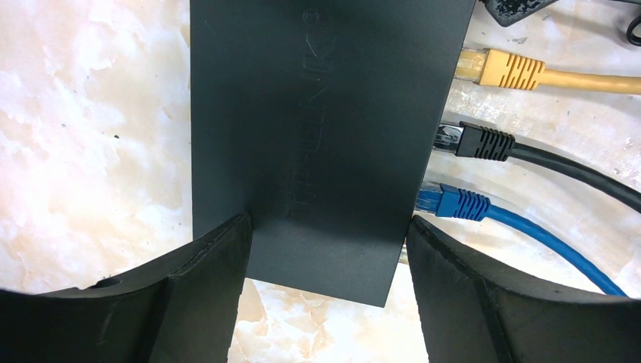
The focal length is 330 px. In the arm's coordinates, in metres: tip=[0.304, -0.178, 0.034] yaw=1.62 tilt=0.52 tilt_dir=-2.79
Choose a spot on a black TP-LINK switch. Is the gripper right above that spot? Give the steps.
Black TP-LINK switch: pixel (317, 113)
Spot straight below the gripper: (325, 223)
Offset right in the picture ≈ -0.002 m
Offset up in the picture ≈ 0.050 m
Picture right, in the arm's axes = (cos(yaw), sin(yaw)) = (cos(1.62), sin(1.62)) = (-0.049, 0.999)
Picture up, in the arm's axes = (-sin(yaw), cos(yaw)) = (-0.999, -0.049)
Move = offset right · picture right + offset up · picture up = -0.002 · (-0.049, 0.999) + 0.050 · (-0.999, -0.049) = (-0.050, -0.004) m
New position = tip + move = (0.304, -0.178) + (-0.050, -0.004) = (0.254, -0.182) m
Length of the move = √((-0.050)² + (-0.004)²) = 0.050 m
Lined up (within 0.02 m)? 0.050 ≥ 0.02, so no
